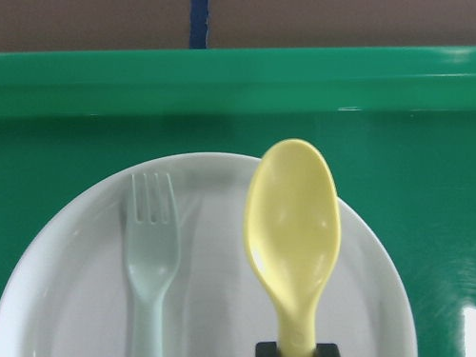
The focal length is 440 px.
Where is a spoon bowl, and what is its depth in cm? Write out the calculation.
Position in the image: (292, 226)
Edges: (245, 248), (339, 248)
Size in pixels = 339 - 245 = 94 px
True size ≈ 3.4 cm
Depth = focal length * true size / size in pixels = 440 * 3.4 / 94 = 15.9 cm
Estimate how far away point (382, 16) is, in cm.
22.8
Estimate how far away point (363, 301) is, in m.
0.206
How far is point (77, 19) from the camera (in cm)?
22.2
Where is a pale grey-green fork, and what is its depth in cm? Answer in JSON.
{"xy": [151, 253], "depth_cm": 20.2}
